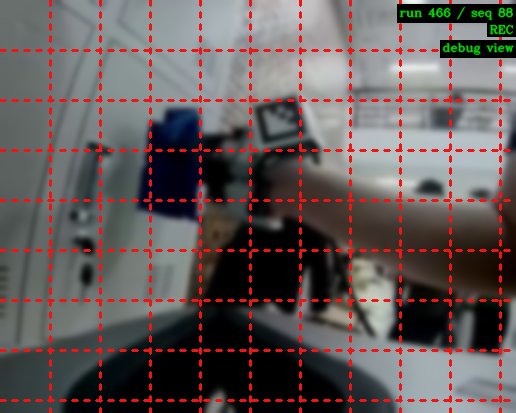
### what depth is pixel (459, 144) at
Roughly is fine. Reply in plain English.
The distance from the camera to pixel (459, 144) is 410 cm.

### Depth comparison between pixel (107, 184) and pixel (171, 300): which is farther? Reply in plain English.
Comparing how far pixel (107, 184) and pixel (171, 300) are from the camera, the farther is pixel (171, 300).

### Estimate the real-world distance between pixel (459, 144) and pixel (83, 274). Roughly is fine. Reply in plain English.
The distance separating pixel (459, 144) and pixel (83, 274) is roughly 539 cm.

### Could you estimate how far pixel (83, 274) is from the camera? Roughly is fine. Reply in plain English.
Looking through the camera, pixel (83, 274) is about 29 cm away.

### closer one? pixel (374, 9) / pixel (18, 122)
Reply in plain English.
Depth-wise, of pixel (374, 9) and pixel (18, 122), the nearer is pixel (18, 122).

